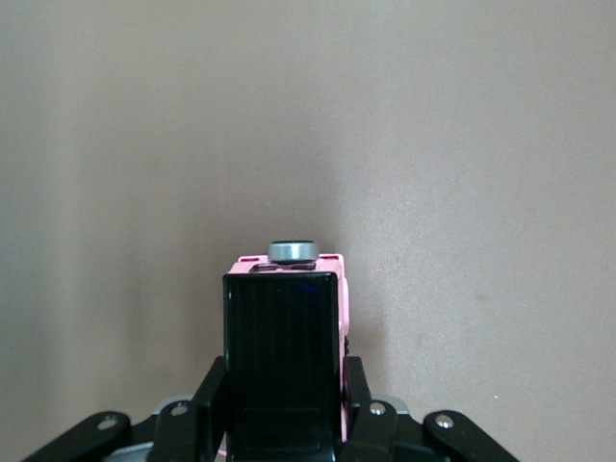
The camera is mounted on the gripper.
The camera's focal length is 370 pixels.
The camera depth at the spot at pixel <116, 255> is 7.2 in.
The photo places the spot at pixel <227, 107> at a depth of 7.2 in.
The spot at pixel <272, 273> sits 5.0 in from the camera.
The range from the camera to the spot at pixel <495, 76> is 7.0 in.
From the look of it, the spot at pixel <184, 213> is 7.2 in from the camera.
The photo places the spot at pixel <225, 33> at a depth of 7.3 in.
The distance from the camera to the spot at pixel <482, 69> is 7.0 in.
